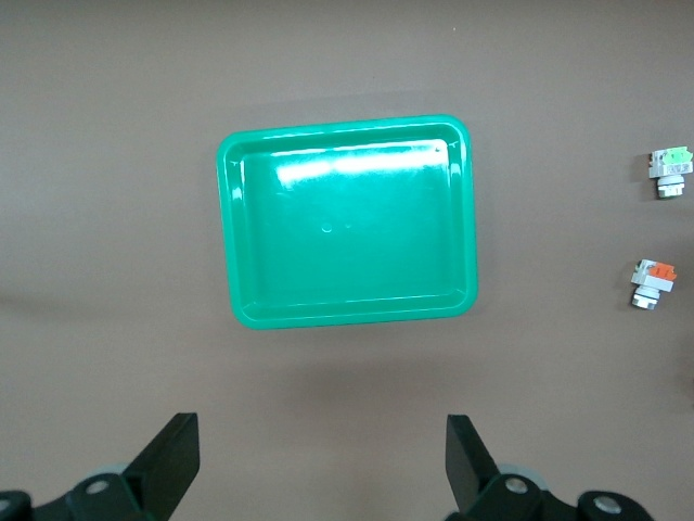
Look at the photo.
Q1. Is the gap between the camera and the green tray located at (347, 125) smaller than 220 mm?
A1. Nope.

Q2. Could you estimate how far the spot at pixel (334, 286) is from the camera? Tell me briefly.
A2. Its depth is about 590 mm.

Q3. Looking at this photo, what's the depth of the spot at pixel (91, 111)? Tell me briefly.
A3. It's roughly 578 mm from the lens.

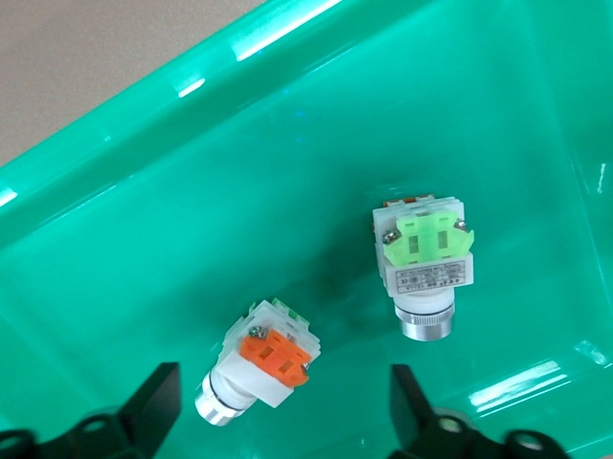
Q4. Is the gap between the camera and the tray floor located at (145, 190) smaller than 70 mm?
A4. Nope.

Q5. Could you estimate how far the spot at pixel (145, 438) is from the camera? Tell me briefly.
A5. Its depth is about 118 mm.

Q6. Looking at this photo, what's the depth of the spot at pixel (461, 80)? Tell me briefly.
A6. It's roughly 155 mm from the lens.

